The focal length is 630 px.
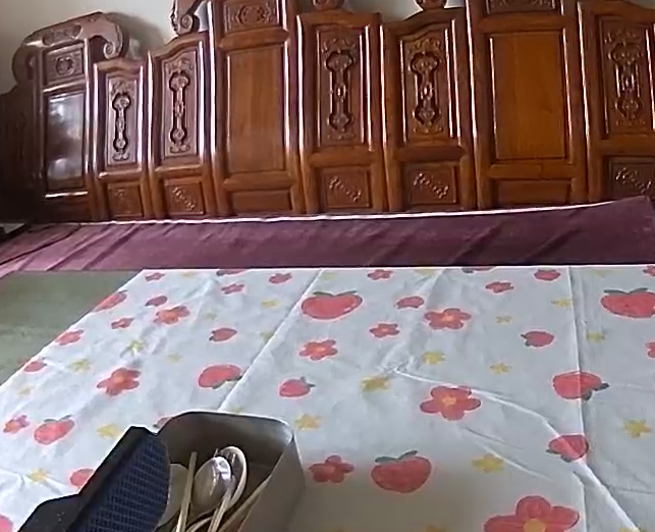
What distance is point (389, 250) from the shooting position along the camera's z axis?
1.281m

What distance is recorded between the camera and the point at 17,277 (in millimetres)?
1144

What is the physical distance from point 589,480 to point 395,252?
0.843 m

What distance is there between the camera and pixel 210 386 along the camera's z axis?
2.214 ft

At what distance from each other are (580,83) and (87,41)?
1463 millimetres

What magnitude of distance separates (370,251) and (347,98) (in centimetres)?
46.5

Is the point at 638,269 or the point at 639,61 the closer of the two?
the point at 638,269

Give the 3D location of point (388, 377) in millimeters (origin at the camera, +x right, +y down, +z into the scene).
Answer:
(62, 115, 642)

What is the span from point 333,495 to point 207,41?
1.465 metres

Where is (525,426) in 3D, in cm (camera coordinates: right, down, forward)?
(17.3, 14.4, 52.7)

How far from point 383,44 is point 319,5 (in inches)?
8.23

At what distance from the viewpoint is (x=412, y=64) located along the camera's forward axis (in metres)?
1.476

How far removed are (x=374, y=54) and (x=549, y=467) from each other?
124.3cm

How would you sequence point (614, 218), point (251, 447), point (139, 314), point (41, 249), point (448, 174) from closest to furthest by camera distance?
point (251, 447)
point (139, 314)
point (614, 218)
point (448, 174)
point (41, 249)

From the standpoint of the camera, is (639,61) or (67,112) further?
(67,112)

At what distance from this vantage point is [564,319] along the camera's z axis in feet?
2.270

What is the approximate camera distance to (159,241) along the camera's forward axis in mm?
1576

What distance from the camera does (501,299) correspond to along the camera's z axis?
0.767m

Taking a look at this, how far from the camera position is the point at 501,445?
508mm

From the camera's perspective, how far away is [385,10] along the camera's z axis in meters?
1.516

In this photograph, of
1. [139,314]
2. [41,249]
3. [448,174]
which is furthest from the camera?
[41,249]

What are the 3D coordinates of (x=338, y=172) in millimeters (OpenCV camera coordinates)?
(26, -235, 1582)

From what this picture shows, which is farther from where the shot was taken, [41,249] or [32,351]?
[41,249]
